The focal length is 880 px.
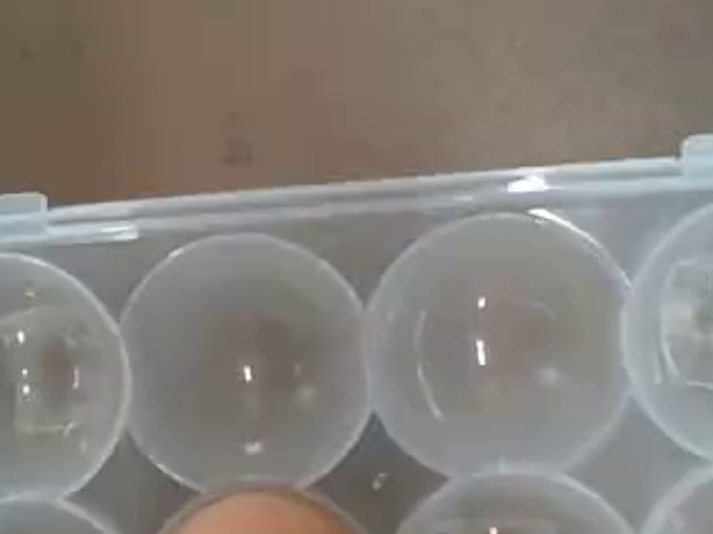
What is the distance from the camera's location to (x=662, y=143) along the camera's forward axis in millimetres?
188

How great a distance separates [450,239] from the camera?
0.162 meters

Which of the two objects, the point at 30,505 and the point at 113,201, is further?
the point at 113,201

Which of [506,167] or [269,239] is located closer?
[269,239]

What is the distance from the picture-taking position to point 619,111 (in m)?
0.188

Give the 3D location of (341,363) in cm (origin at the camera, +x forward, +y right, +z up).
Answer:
(16.9, -0.3, -1.9)

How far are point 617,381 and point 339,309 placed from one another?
2.14 inches

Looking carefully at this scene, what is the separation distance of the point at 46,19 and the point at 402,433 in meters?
0.119

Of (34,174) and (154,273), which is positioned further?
(34,174)

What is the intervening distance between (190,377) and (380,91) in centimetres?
7.3

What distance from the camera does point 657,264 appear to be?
0.165 m

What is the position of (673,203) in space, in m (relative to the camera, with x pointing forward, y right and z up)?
(0.160, 0.057, 0.011)

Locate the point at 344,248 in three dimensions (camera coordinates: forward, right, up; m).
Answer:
(0.163, -0.002, 0.003)

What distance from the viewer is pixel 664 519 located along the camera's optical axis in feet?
0.544

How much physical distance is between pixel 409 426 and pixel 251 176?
65mm

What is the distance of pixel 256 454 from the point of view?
170 mm

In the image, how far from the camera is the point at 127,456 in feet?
0.553

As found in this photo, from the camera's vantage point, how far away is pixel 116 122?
191 mm

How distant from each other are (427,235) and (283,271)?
2.8 centimetres

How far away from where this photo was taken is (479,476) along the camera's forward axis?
16.7cm

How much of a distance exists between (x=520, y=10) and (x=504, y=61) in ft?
0.037
